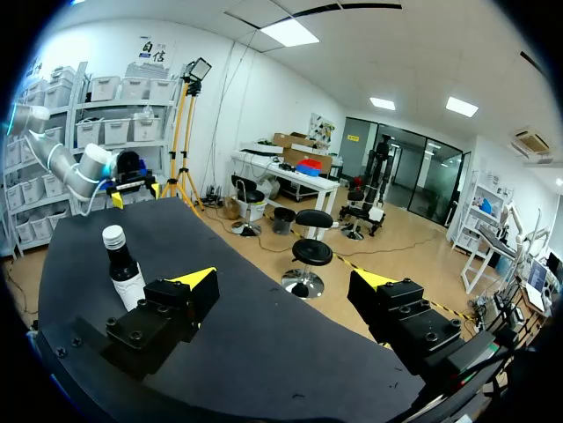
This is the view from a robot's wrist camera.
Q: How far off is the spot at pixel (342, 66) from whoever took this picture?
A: 214.3 cm
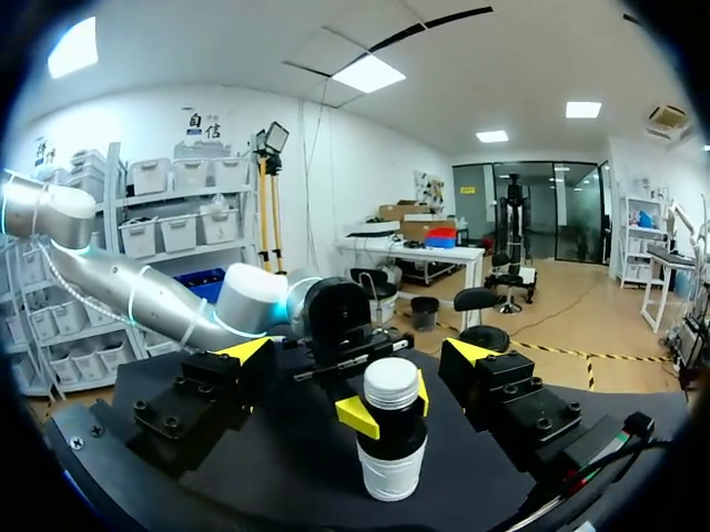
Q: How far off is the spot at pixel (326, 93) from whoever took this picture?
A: 207.4 cm
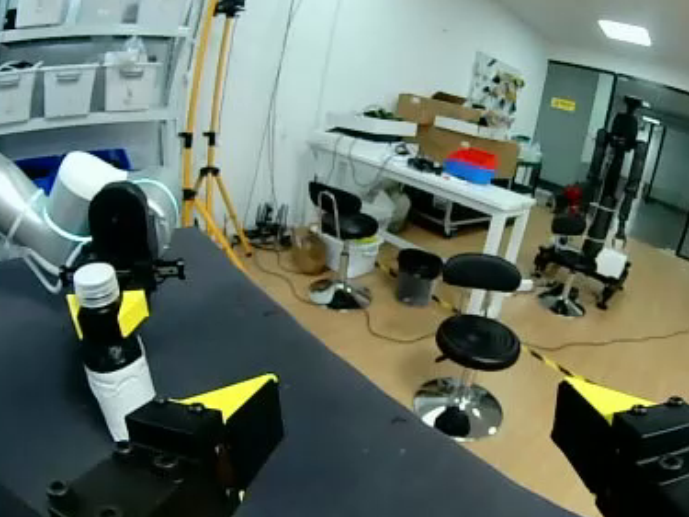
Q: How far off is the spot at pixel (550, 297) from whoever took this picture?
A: 227.7 cm
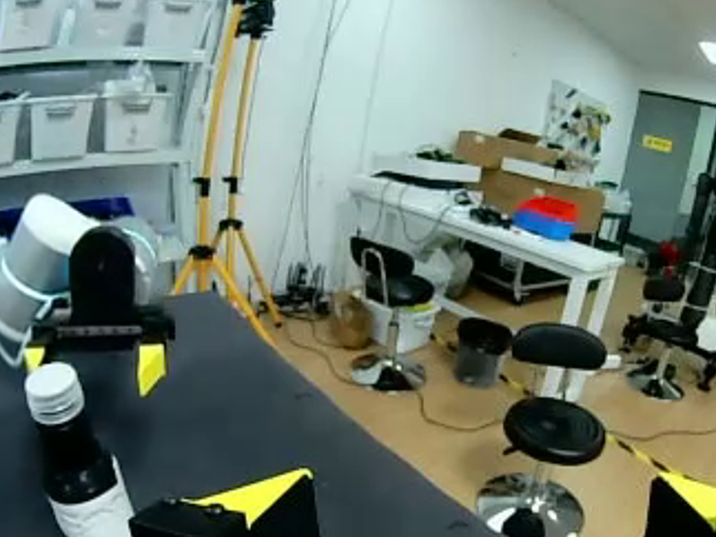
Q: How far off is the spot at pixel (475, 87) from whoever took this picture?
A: 303.1 cm
